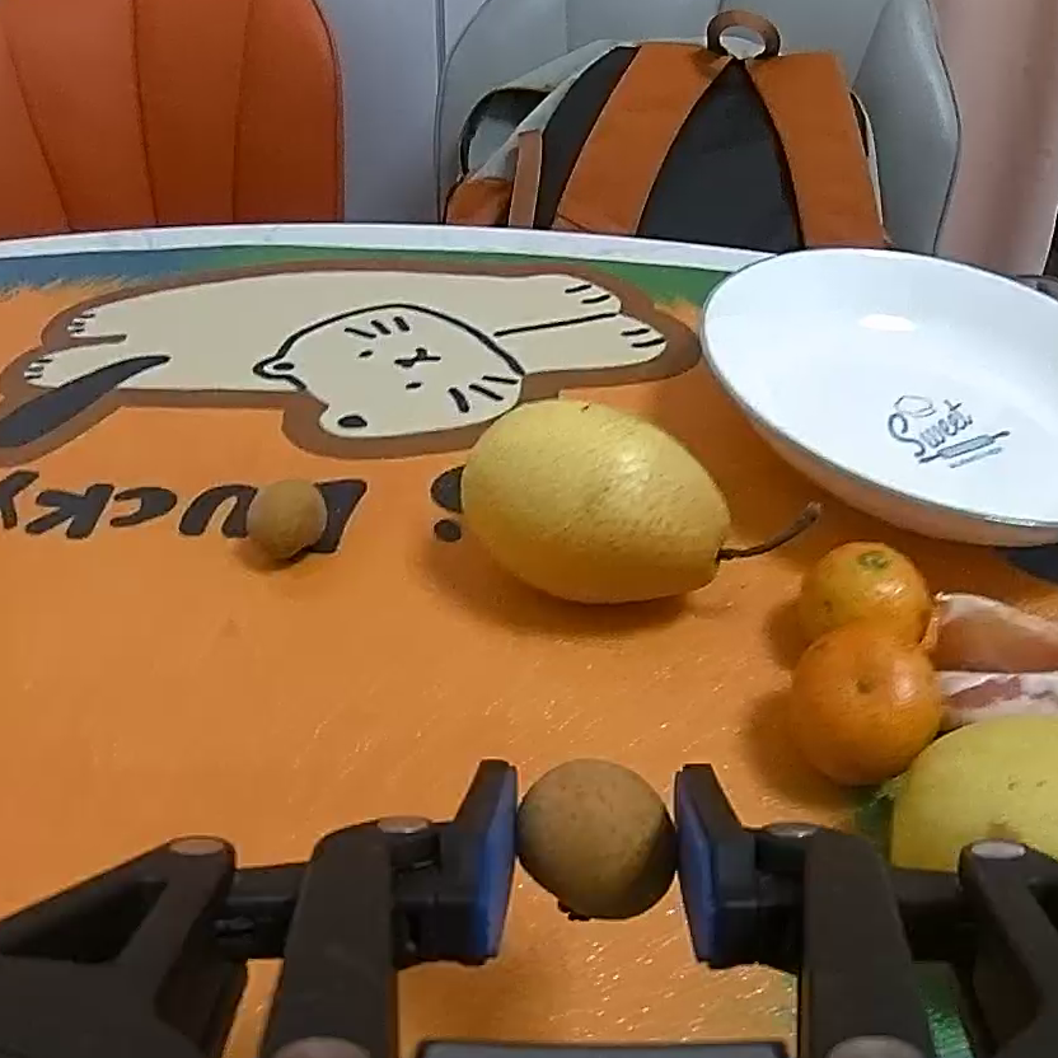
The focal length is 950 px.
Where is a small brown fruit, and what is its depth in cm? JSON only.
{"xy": [598, 853], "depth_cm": 13.8}
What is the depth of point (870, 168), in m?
0.69
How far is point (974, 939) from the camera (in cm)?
9.1
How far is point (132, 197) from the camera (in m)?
0.95
